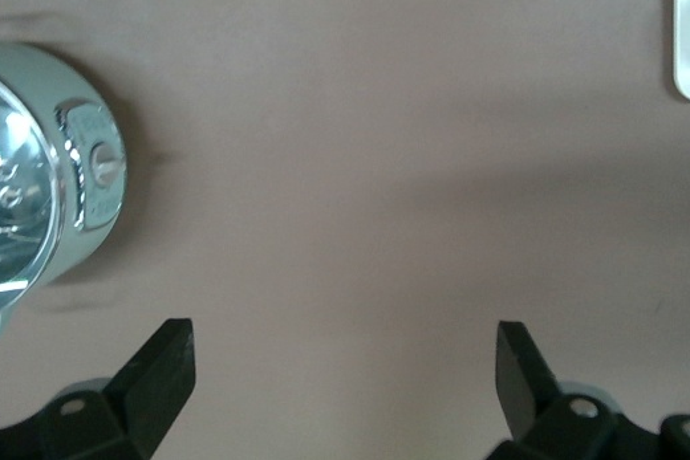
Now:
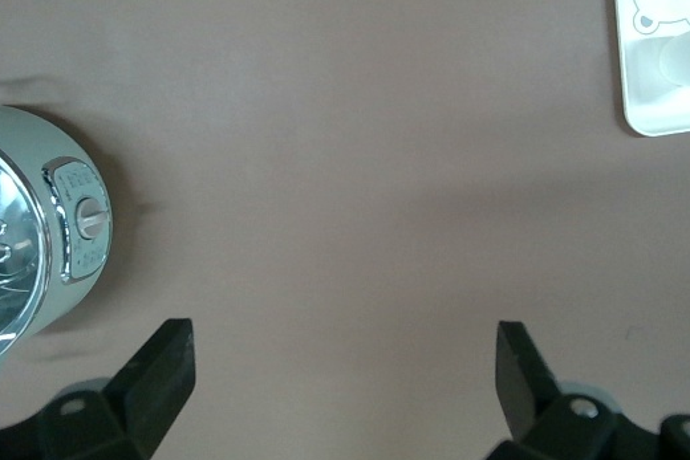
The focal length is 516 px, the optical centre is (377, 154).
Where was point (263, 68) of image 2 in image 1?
[291, 12]
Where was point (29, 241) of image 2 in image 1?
[38, 188]
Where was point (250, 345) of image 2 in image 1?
[267, 304]
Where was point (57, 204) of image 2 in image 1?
[71, 149]
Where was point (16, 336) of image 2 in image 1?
[27, 285]
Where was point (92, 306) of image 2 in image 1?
[104, 259]
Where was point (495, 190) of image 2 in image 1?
[531, 153]
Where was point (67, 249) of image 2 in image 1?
[81, 197]
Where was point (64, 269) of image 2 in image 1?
[78, 218]
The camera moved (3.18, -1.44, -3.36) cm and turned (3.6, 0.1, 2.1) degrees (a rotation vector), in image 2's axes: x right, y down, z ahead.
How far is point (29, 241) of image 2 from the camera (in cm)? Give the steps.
Same point in image 1: (38, 188)
Lens distortion: small
Corrected for the turn = (38, 188) rotated by (-3.6, -0.1, -2.1) degrees = (36, 233)
Parallax in y = 233 - 241 = -8 px, too small to triangulate
Estimated depth: about 49.9 cm
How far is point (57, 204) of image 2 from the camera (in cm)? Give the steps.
Same point in image 1: (71, 149)
Lens distortion: small
Corrected for the turn = (71, 149) rotated by (-3.6, -0.1, -2.1) degrees = (70, 193)
Parallax in x = 70 - 57 = 13 px
Pixels from centre = 70 - 377 = -307 px
Depth = (focal length * move right - pixels from centre * move ahead) / parallax = (516 * 3.18 - (-307) * (-3.36)) / 13 = (1640.88 - 1031.52) / 13 = 609.36 / 13 = 46.9 cm
